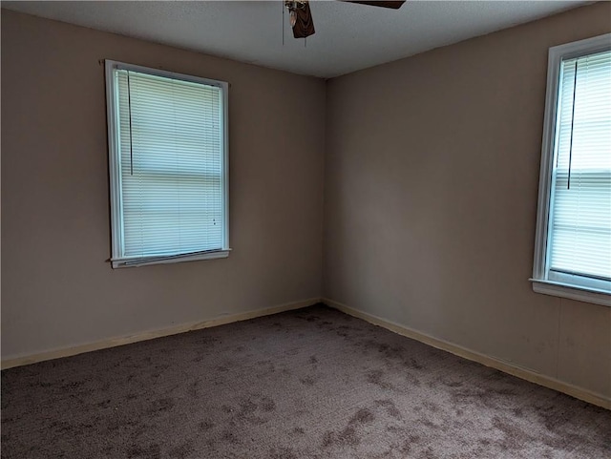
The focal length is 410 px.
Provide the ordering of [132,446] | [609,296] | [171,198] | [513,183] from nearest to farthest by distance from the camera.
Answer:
[132,446] → [609,296] → [513,183] → [171,198]

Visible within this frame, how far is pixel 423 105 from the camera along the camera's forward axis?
3.47 m

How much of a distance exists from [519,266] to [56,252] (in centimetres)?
337

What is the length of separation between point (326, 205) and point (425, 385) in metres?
2.30

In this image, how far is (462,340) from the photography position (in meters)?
3.28

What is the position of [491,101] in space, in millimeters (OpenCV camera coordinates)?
(1354, -933, 3002)

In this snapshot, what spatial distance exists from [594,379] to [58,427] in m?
3.17

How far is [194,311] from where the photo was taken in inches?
149

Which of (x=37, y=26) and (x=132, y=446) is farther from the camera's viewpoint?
(x=37, y=26)

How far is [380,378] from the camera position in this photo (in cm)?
287

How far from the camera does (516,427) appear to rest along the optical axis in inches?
90.7

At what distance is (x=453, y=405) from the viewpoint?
2.53 metres

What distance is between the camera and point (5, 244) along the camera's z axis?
287 cm

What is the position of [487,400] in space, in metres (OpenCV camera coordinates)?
(1.14, 1.07, 2.59)

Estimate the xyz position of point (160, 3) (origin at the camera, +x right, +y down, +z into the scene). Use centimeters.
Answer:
(-92, -144, 262)

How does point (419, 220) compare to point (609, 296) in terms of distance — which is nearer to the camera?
point (609, 296)

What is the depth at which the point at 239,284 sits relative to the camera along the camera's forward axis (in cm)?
404

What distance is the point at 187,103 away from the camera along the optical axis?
3549 millimetres

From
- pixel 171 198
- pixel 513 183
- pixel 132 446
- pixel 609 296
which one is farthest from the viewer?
pixel 171 198

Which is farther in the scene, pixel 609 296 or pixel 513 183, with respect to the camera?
pixel 513 183

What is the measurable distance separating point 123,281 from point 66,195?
81cm

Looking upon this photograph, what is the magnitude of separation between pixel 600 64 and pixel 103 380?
374 cm

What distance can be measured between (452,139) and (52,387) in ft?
11.0
